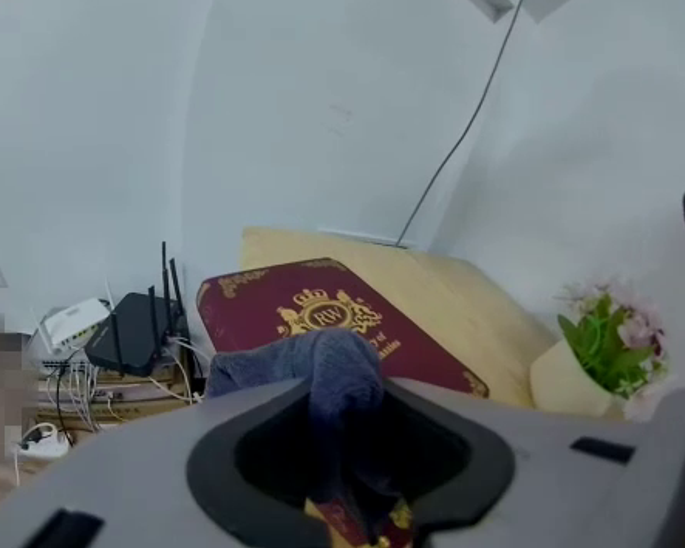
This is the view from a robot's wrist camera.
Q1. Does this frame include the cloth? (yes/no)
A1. Yes

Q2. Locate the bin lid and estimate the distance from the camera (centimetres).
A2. I don't see any bin lid in this image.

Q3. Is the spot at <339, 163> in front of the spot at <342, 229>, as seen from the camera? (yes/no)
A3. Yes

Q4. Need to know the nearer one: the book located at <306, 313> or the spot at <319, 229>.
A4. The book located at <306, 313>

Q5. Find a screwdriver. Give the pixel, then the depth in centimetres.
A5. I don't see a screwdriver.

